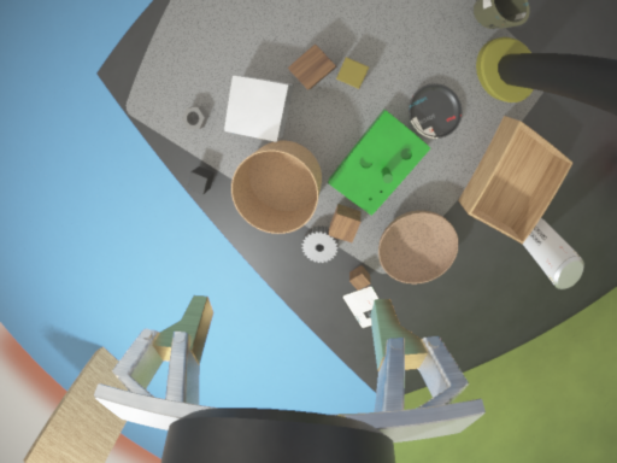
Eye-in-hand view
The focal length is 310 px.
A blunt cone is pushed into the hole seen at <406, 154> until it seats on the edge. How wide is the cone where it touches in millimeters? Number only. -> 16
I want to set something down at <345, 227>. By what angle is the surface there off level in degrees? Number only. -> 0
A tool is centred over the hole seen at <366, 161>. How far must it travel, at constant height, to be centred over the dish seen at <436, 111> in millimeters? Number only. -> 116
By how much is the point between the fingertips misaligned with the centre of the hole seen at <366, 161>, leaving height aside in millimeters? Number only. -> 46
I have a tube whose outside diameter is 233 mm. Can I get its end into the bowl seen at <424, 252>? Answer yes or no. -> no
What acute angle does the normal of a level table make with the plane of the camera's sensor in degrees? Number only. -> 61
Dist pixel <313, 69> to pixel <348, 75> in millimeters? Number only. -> 42
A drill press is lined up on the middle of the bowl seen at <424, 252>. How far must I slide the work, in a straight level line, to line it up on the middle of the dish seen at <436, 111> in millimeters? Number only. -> 195
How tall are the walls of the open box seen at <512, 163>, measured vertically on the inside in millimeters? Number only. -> 45
